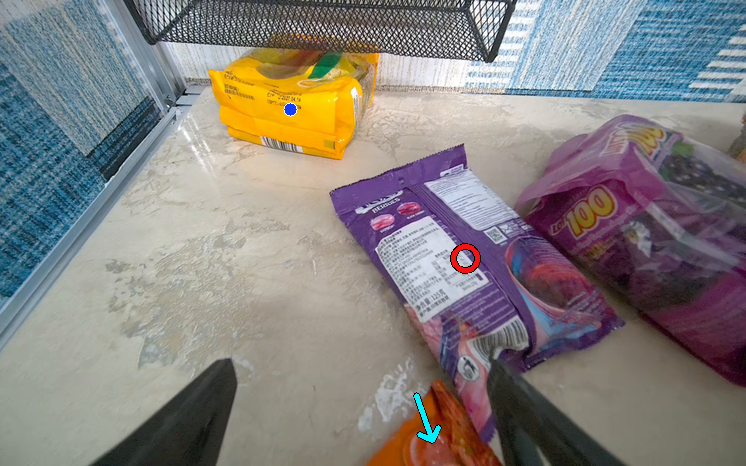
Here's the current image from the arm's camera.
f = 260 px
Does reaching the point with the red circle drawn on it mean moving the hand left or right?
right
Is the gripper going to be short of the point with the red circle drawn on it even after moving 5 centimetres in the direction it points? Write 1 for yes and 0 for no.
1
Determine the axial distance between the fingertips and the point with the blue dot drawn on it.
about 19.0 centimetres
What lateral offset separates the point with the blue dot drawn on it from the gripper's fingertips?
left by 5.7 centimetres
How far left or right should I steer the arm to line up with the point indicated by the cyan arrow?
right by 3.4 centimetres
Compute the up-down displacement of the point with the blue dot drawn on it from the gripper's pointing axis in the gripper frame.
up by 7.0 centimetres
